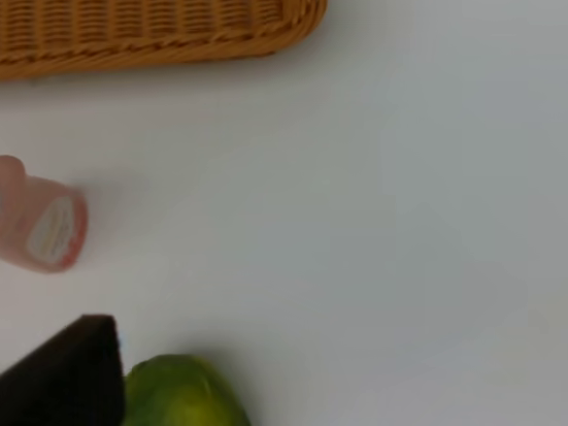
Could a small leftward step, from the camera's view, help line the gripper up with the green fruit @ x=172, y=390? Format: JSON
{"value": "yes"}
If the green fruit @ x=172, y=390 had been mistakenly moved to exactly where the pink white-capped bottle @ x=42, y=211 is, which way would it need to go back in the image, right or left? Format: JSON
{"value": "right"}
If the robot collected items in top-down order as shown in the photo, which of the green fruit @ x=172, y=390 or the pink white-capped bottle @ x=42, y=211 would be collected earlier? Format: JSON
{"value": "the pink white-capped bottle"}
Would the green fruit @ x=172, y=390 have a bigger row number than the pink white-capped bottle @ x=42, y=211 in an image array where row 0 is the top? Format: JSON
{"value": "yes"}
